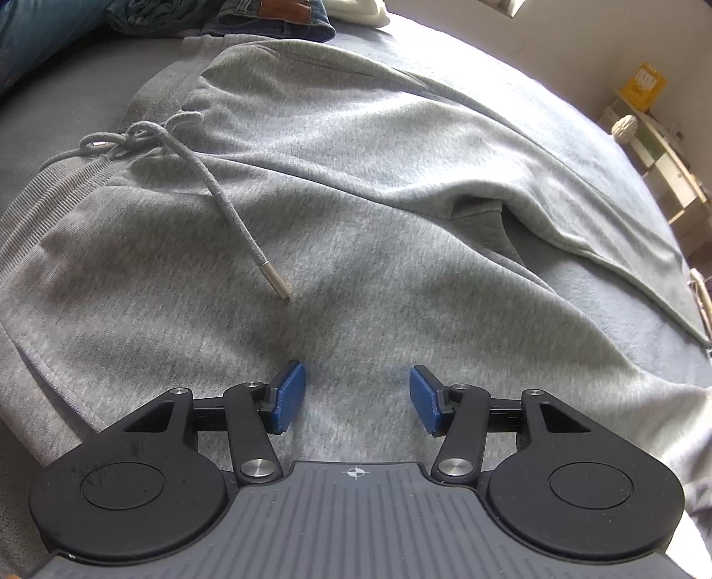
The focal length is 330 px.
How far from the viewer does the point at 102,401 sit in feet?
0.34

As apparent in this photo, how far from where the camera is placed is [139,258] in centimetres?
13.3

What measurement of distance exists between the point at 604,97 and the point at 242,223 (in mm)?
1942

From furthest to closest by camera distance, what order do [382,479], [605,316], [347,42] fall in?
[347,42]
[605,316]
[382,479]

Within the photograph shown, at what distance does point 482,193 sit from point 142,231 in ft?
0.70

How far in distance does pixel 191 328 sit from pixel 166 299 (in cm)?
1.9

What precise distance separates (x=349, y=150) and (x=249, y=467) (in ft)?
0.69

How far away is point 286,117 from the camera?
23.3 centimetres

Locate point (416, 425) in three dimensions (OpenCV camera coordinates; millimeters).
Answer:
(29, 62, 156)

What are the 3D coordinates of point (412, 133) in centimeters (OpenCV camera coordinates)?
(4.8, -14.6, 26.4)

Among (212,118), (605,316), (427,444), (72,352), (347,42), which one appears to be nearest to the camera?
(72,352)

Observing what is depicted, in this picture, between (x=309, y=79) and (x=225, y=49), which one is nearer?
(x=225, y=49)

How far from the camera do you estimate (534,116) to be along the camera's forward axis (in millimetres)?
465

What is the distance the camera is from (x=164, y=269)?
0.14 meters

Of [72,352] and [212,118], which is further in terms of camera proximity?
[212,118]

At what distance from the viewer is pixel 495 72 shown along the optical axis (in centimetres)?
54.4

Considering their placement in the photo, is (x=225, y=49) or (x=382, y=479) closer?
(x=382, y=479)

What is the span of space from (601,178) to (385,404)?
589 millimetres

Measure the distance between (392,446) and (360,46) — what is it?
47.4cm

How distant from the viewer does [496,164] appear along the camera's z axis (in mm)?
275

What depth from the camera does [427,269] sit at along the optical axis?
188 mm

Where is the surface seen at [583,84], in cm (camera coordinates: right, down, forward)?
(112.3, -106.9, 111.5)

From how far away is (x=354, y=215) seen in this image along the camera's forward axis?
7.45 inches
